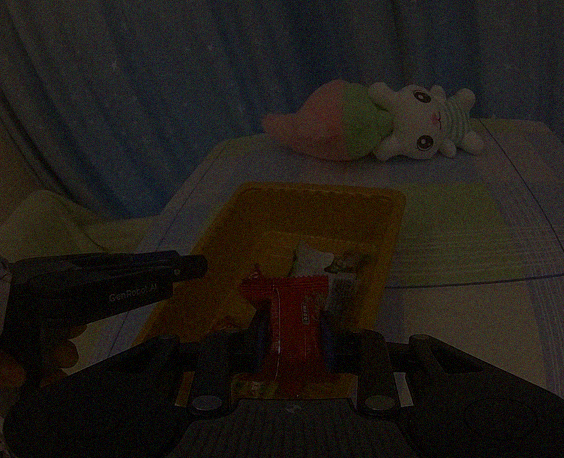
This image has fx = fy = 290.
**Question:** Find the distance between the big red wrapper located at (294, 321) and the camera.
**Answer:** 12.8 cm

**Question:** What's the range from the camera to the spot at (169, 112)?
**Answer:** 75.1 cm

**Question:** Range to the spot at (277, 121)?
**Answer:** 53.3 cm

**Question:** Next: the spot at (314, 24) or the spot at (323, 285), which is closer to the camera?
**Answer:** The spot at (323, 285)

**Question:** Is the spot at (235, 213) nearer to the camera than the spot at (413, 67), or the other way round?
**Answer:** The spot at (235, 213)

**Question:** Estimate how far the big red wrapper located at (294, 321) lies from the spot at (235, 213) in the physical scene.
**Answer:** 25.5 cm

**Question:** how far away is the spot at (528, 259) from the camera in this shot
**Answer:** 24.7 cm

